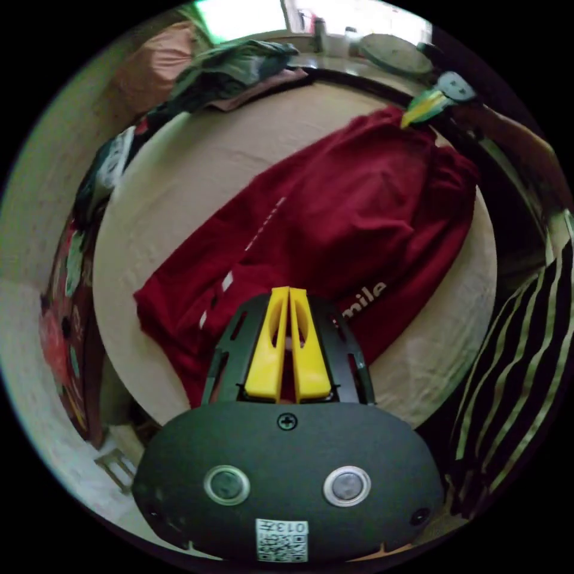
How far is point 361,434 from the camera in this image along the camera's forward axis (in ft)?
0.128

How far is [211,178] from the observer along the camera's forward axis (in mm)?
217

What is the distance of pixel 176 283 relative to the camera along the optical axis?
19.4 centimetres

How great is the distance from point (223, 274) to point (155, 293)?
0.110 meters

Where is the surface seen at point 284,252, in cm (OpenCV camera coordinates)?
(-0.6, -4.0, 17.4)

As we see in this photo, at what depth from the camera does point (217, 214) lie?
195mm

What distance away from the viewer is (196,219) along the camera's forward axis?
20.9cm

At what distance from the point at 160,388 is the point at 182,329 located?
0.120 meters

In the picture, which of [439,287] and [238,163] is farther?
[238,163]

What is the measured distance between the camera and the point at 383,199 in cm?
16.6

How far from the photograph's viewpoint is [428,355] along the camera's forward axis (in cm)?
15.8

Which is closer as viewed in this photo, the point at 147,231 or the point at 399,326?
the point at 399,326

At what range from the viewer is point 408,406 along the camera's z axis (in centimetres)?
15.2

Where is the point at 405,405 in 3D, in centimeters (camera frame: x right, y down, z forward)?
(14.7, 14.6, 15.3)

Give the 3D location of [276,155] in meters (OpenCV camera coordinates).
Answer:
(-0.020, -0.208, 0.209)

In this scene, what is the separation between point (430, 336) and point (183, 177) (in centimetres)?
45.7

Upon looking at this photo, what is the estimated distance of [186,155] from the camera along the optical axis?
0.234 meters

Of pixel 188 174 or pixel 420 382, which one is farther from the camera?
pixel 188 174

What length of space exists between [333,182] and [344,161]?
0.046 m

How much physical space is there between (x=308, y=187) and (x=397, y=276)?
0.466ft

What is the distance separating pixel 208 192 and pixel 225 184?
2.9cm
